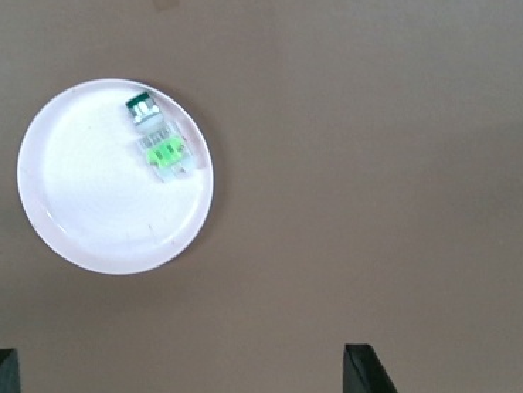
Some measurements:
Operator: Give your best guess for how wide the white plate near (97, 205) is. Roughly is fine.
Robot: ~19 centimeters
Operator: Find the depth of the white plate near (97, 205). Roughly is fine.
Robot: ~53 centimeters
